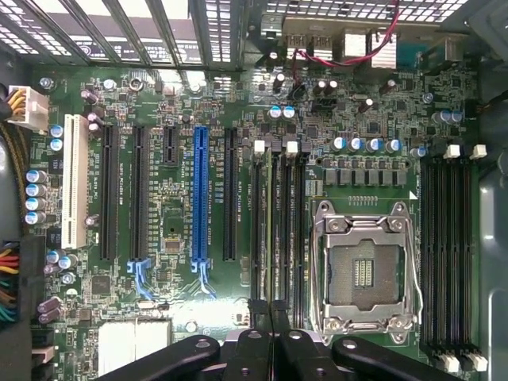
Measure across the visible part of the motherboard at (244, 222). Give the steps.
True span ≈ 31.4 cm
Opposite edges: (31, 223), (475, 221)
Apparent span = √((475 - 31)² + (223 - 221)²) = 444 px
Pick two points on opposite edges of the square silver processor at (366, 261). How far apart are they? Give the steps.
True span ≈ 8.3 cm
Opposite edges: (365, 332), (368, 215)
Apparent span = √((368 - 365)² + (332 - 215)²) = 117 px
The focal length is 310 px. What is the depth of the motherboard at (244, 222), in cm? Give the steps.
Distance from the camera = focal length · true span / apparent span = 310 · 31.4 / 444 = 21.9 cm
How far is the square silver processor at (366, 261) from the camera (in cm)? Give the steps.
Distance from the camera = focal length · true span / apparent span = 310 · 8.3 / 117 = 22.0 cm
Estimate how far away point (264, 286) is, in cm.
22.0
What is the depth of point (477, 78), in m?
0.238
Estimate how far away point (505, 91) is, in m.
0.212
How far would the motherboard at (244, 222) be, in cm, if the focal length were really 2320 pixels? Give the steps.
Distance from the camera = focal length · true span / apparent span = 2320 · 31.4 / 444 = 164.1 cm
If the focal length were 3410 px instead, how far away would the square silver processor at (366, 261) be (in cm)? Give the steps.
Distance from the camera = focal length · true span / apparent span = 3410 · 8.3 / 117 = 241.9 cm
